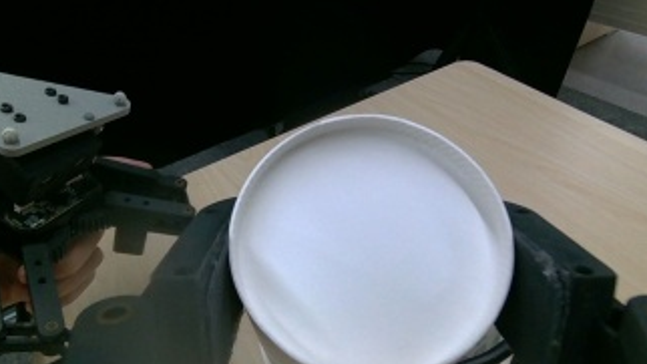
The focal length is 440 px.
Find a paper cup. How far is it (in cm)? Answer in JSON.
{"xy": [372, 232], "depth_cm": 8.6}
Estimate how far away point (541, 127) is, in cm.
47.5
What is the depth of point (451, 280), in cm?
8.3
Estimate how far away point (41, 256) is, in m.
0.204
